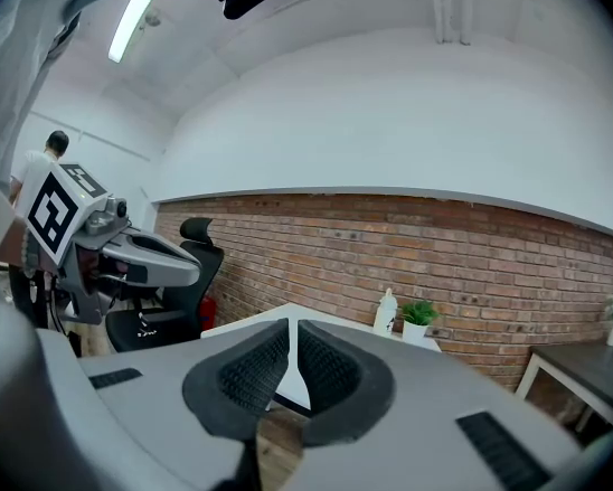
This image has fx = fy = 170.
Query: Which is closer: the table @ (292, 313), the spot at (163, 172)?
A. the spot at (163, 172) B. the table @ (292, 313)
Result: B
Query: In the actual world, the spot at (442, 298) is how far from the table @ (292, 313)?
A. 303.9 cm B. 152.9 cm C. 77.0 cm D. 38.7 cm
Result: C
Query: which of the spot at (172, 280) and the spot at (442, 298) does the camera see from farther away
A. the spot at (442, 298) B. the spot at (172, 280)
Result: A
Query: Give me the depth of the spot at (182, 132).
A. 305.1 cm B. 196.3 cm
Result: B
